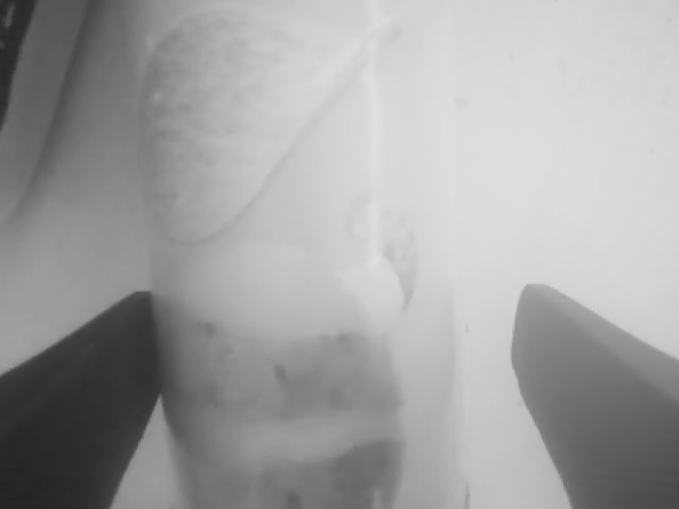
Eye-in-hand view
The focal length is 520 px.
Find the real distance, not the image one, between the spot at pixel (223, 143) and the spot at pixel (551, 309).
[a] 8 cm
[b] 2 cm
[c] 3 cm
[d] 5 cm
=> a
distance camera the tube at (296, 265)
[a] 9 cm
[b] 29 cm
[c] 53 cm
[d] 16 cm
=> a
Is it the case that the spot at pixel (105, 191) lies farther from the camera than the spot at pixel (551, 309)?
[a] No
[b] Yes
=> b
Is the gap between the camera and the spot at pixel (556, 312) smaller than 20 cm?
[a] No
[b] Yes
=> b
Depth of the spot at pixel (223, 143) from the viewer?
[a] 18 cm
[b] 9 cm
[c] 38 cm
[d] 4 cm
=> b
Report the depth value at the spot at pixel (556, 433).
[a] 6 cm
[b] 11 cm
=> b
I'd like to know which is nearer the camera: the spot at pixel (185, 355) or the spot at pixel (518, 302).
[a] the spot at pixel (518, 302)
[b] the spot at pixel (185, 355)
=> b
